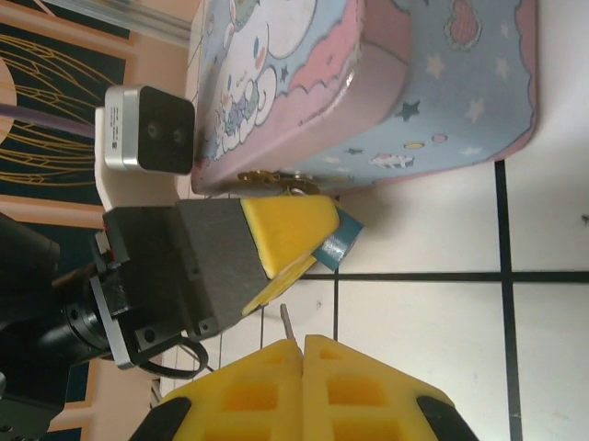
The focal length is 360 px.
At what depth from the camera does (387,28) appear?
0.082 m

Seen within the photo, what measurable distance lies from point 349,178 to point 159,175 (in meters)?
0.102

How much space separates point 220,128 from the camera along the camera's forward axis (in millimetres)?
176

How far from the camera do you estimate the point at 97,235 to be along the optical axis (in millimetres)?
158

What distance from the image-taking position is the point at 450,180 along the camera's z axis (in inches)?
5.82

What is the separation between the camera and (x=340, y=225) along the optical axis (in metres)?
0.158

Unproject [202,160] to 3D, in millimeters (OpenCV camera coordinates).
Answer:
(-51, -35, 200)

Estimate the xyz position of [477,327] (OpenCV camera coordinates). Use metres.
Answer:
(0.066, 0.037, 0.131)

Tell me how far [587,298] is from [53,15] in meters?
0.889

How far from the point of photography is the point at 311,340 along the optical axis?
0.087 m

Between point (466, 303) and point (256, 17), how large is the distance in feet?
0.455

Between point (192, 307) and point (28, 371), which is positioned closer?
point (192, 307)

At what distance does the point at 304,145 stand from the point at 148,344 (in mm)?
107

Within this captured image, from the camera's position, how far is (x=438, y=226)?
0.150 meters

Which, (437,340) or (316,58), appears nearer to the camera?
(316,58)

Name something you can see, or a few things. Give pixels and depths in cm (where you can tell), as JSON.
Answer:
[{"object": "thin pale silvery key", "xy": [286, 320]}, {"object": "pastel blue-and-pink cartoon tin box", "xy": [433, 83], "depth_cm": 9.2}, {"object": "small dark bluish padlock", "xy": [339, 242], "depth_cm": 15.7}, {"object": "white tiled floor", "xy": [433, 349], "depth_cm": 14.6}]

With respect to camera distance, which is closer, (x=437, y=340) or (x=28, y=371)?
(x=437, y=340)

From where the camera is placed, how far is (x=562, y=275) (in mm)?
109
